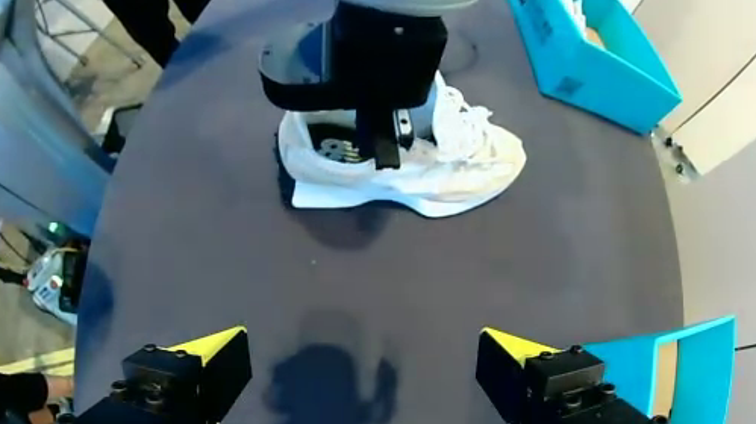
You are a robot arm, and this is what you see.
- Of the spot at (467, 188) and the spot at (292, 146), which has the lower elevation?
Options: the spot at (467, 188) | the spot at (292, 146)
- the spot at (467, 188)
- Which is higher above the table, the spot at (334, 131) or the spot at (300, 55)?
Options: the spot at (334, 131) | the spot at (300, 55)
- the spot at (300, 55)
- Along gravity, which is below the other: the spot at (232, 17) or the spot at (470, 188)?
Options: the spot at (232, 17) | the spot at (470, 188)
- the spot at (232, 17)
